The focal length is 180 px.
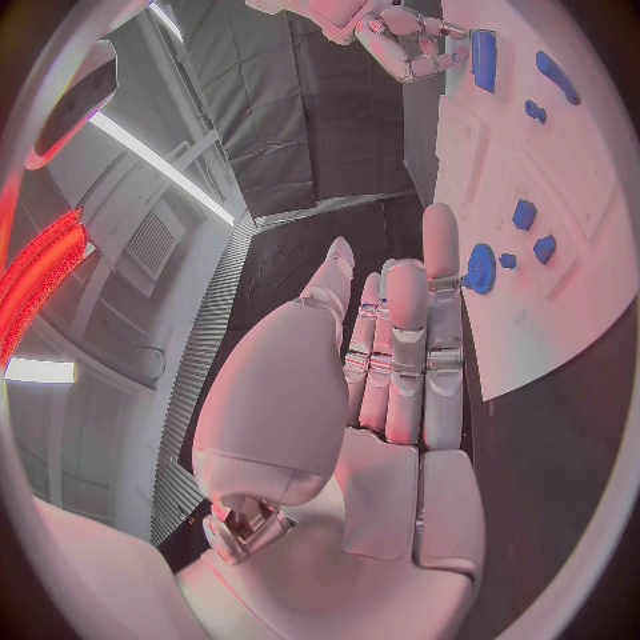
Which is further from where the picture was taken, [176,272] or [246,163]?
[176,272]

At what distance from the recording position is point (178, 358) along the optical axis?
4.631 feet

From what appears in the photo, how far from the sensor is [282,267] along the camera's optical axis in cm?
123.4

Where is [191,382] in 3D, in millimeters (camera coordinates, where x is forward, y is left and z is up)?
(1218, 1075, -421)

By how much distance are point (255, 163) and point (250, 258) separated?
0.616 meters

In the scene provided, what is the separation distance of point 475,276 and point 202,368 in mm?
1606

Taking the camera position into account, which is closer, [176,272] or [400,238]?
[400,238]

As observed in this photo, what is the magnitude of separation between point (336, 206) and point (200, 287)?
157.2 centimetres

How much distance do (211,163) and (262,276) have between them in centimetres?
231.3

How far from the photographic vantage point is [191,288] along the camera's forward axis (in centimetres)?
178.7

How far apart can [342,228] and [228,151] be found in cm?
96.2

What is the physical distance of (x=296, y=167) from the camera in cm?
108.2

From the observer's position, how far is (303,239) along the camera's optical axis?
4.203ft

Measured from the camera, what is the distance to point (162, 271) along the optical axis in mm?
1808

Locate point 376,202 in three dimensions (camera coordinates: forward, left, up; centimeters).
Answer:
(119.3, -39.2, 67.8)

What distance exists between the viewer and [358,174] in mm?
1090

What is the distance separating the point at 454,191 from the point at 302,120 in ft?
3.389

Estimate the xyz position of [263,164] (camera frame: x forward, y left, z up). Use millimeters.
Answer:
(1087, 428, 878)

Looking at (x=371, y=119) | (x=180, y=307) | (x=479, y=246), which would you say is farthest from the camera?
(x=180, y=307)

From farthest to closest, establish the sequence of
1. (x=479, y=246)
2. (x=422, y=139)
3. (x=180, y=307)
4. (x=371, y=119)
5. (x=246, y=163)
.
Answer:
(x=180, y=307) → (x=246, y=163) → (x=371, y=119) → (x=422, y=139) → (x=479, y=246)

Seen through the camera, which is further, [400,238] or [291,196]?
[291,196]

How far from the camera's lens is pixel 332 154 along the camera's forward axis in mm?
1009

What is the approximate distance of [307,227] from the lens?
132.9 centimetres
